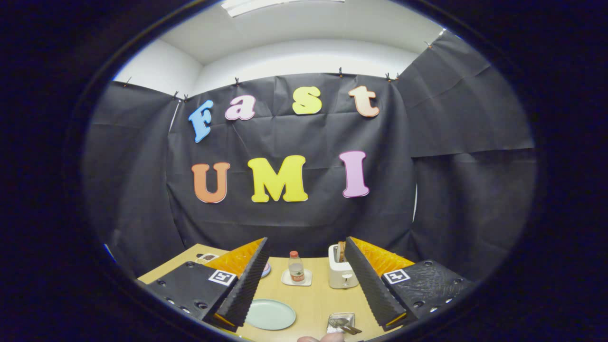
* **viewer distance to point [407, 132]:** 83 cm
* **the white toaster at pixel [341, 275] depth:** 41 cm
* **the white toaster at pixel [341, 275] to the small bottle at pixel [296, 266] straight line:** 17 cm
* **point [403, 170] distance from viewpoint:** 82 cm
